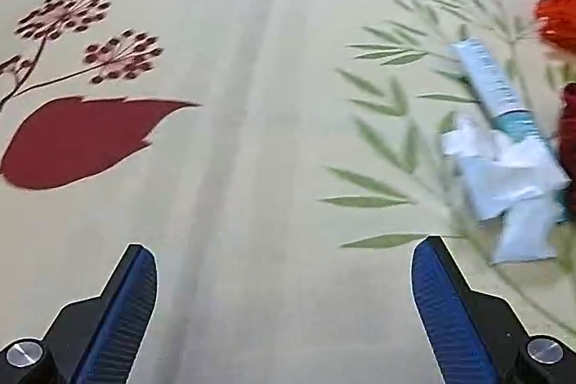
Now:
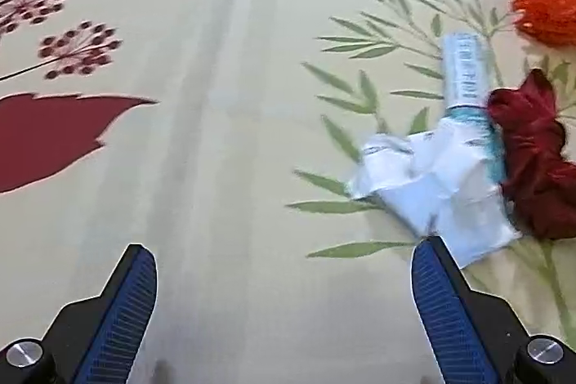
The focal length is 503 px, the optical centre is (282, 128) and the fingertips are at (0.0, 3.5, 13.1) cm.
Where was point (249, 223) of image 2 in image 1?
[284, 218]
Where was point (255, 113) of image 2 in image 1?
[290, 116]
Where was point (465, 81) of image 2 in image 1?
[489, 86]
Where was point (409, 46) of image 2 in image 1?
[437, 53]
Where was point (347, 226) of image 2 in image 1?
[381, 219]
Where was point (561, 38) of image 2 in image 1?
out of view
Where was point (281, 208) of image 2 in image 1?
[316, 203]
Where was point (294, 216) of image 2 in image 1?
[328, 210]
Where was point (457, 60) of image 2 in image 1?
[480, 66]
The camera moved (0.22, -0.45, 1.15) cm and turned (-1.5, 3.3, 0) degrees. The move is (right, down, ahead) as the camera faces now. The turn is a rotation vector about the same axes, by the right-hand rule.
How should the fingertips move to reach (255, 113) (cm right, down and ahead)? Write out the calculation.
In image 1: (290, 116)
Lens distortion: small
With the camera's turn undone = (290, 116) rotated by (1.5, -3.3, 0) degrees = (261, 103)
Parallax in y = 103 - 113 = -10 px
Pixels from centre = 103 - 128 = -25 px
Depth = (focal length * move down - pixels from centre * move ahead) / parallax = (503 * (-0.45) - (-25) * 1.15) / (-10) = (-226.35 - (-28.75)) / (-10) = -197.6 / (-10) = 19.8 cm
Right of the camera = (x - centre x) * depth / focal length = (255 - 282) * 19.8 / 503 = -1.1 cm
Down from the camera = (y - centre y) * depth / focal length = (113 - 128) * 19.8 / 503 = -0.6 cm
From the fingertips = (right, down, depth) - fingertips = (-1.1, -0.6, 19.8) - (0.0, 3.5, 13.1) = (-1.1, -4.1, 6.7) cm
If I closed now, would that point be between the fingertips? no
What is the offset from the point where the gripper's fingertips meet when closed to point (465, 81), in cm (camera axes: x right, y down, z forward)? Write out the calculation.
In image 1: (489, 86)
Lens distortion: too large to triangulate
Depth ~ 19.2 cm
Right of the camera ~ 7.3 cm
Down from the camera ~ -1.9 cm
From the fingertips = (right, down, depth) - fingertips = (7.3, -1.9, 19.2) - (0.0, 3.5, 13.1) = (7.3, -5.4, 6.1) cm
If I closed now, would that point be between the fingertips? no
